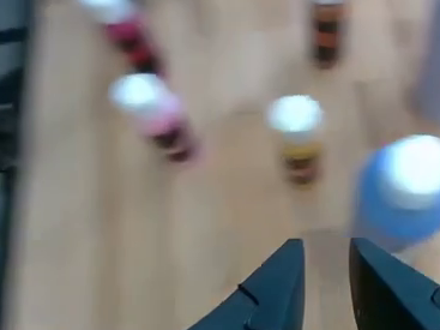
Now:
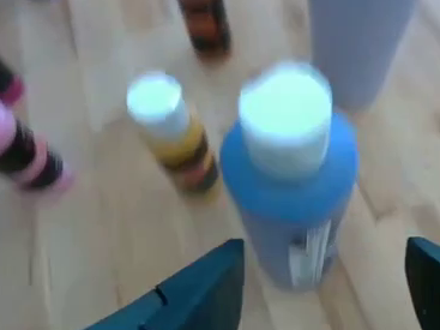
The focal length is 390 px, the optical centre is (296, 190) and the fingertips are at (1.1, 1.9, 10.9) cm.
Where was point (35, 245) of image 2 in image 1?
[170, 206]
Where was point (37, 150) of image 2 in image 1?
[188, 132]
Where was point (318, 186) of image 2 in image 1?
[425, 217]
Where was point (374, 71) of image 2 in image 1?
out of view
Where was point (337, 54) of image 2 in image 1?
out of view
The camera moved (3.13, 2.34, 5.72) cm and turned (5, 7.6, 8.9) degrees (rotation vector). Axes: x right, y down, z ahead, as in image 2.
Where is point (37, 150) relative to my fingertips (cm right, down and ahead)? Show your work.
Match in image 1: (188, 132)
Lens distortion: small
With the camera's turn undone = (188, 132) rotated by (-5, -7.6, -8.9) degrees = (126, 187)
Disparity in x = 126 - 37 = 89 px
Pixels from centre = 126 - 296 = -170 px
Depth = (focal length × move right - pixels from centre × move ahead) / disparity = (390 × 3.13 - (-170) × 5.72) / 89 = (1220.7 - (-972.4)) / 89 = 2193.1 / 89 = 24.6 cm
Right of the camera ≈ -16.5 cm
Down from the camera ≈ -2.6 cm
From the fingertips = (right, down, depth) - fingertips = (-16.5, -2.6, 24.6) - (1.1, 1.9, 10.9) = (-17.6, -4.5, 13.7) cm
Between the fingers? no
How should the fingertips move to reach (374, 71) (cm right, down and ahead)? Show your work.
Match in image 1: out of view, so can't triangulate
Estimated depth ≈ 27.3 cm
Right of the camera = (x - centre x) × depth / focal length = (374 - 296) × 27.3 / 390 = 5.5 cm
Down from the camera = (y - centre y) × depth / focal length = (71 - 190) × 27.3 / 390 = -8.3 cm
From the fingertips = (right, down, depth) - fingertips = (5.5, -8.3, 27.3) - (1.1, 1.9, 10.9) = (4.4, -10.2, 16.4) cm
Between the fingers? no
